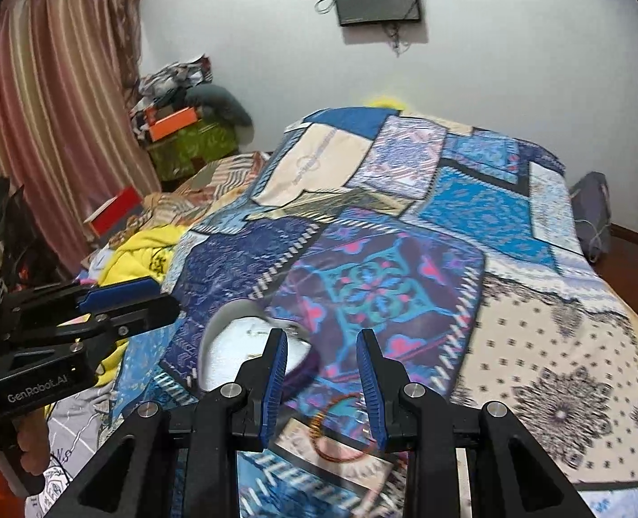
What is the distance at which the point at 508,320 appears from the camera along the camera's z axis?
8.56 inches

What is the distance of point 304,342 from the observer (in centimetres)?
23.2

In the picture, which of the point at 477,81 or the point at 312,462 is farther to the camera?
the point at 477,81

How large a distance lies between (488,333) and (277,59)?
164.5 cm

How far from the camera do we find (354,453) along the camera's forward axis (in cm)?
16.9

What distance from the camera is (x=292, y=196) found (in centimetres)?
56.6

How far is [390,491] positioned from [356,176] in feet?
1.864

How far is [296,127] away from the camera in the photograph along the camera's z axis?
693mm

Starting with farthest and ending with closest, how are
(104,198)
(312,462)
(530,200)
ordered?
1. (104,198)
2. (530,200)
3. (312,462)

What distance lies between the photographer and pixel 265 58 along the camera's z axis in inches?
50.56

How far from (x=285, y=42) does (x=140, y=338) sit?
61.09 inches

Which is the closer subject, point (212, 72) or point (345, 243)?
point (345, 243)

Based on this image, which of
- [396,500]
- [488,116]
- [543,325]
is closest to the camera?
[396,500]

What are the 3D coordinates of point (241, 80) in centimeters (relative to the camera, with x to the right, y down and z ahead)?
(-48.1, -112.3, 142.7)

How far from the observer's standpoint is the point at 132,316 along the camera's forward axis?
4.63 inches

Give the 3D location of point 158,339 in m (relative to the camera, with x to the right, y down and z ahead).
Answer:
(-0.245, 0.121, 0.359)

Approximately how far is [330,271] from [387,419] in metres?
0.231

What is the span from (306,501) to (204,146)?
1.719m

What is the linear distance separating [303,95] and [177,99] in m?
0.738

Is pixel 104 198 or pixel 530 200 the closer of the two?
pixel 530 200

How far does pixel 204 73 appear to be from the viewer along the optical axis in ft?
4.515

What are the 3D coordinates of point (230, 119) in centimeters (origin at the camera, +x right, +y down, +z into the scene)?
(-55.4, -88.5, 153.0)

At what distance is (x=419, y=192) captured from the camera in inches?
20.88
